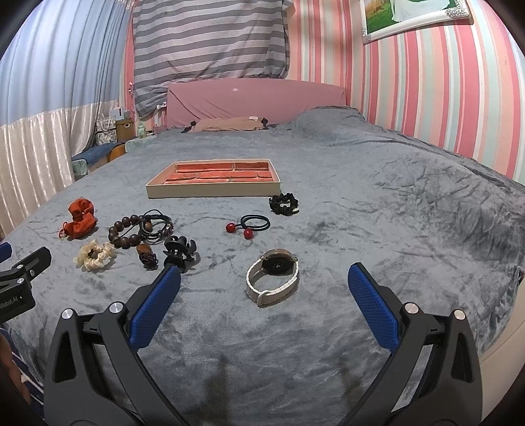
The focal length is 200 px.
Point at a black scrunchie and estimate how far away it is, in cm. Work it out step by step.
Pixel: (284, 203)
Edge pixels: (269, 207), (298, 202)
Size in the image = √((298 − 269)² + (207 − 202)²) = 29 px
Actual size ≈ 6.5 cm
Depth = focal length × actual size / size in the image = 200 × 6.5 / 29 = 44.8 cm
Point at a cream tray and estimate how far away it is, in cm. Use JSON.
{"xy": [214, 190], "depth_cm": 47.1}
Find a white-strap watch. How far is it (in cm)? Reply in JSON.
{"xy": [271, 276], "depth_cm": 26.2}
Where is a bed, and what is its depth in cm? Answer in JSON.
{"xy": [393, 196], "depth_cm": 45.7}
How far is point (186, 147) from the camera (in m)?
1.040
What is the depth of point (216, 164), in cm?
67.5
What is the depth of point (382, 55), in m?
1.155
